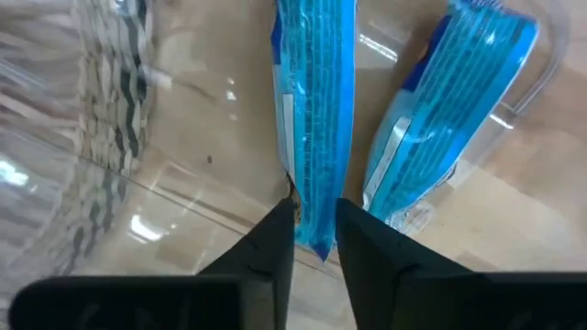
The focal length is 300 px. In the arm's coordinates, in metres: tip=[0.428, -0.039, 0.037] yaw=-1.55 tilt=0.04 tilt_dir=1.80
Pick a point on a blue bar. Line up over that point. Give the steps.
Blue bar: at (313, 109)
Spot straight below the gripper: (321, 208)
Gap right in the picture: about -0.004 m
Gap up in the picture: about 0.039 m
Picture right, in the arm's axes = (cos(yaw), sin(yaw)) = (cos(-1.55), sin(-1.55)) = (0.021, -1.000)
Picture up, in the arm's axes = (-sin(yaw), cos(yaw)) = (1.000, 0.021)
Move = gap right * picture right + gap up * picture up = -0.004 * (0.021, -1.000) + 0.039 * (1.000, 0.021) = (0.039, 0.005) m
Target = tip + move = (0.428, -0.039) + (0.039, 0.005) = (0.467, -0.034) m
Length of the move = sqrt(0.039^2 + 0.005^2) = 0.039 m
Already lined up (within 0.02 m)? 0.039 >= 0.02, so no
